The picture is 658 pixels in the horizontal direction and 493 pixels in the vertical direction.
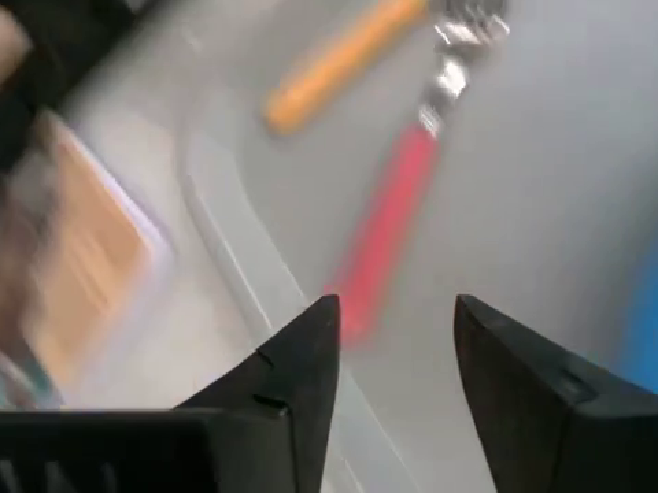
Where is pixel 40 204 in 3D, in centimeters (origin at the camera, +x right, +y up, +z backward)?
(-19.1, 2.8, -31.2)

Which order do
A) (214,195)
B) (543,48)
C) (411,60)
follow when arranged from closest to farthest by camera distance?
(543,48) < (411,60) < (214,195)

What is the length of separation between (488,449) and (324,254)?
0.136m

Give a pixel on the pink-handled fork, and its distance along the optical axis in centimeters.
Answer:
[388,225], 19.8 centimeters

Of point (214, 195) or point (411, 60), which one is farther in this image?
point (214, 195)

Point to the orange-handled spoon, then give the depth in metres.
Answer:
(333, 62), 0.222 metres

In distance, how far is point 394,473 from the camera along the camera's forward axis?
176 mm

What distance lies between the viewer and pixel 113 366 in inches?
10.51

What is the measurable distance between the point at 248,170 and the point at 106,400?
0.156 m

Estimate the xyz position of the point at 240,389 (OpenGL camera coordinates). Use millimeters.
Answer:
(-12, -20, -65)

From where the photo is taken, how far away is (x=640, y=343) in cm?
13.0

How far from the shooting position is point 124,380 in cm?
26.1

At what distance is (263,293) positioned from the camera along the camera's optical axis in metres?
0.222

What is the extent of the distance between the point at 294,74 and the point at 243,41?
48 millimetres

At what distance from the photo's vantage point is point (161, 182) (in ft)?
0.897

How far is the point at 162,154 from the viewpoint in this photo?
0.277m

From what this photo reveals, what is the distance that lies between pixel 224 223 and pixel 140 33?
0.534 feet

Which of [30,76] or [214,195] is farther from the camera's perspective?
[30,76]

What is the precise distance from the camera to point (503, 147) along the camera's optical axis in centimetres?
18.0
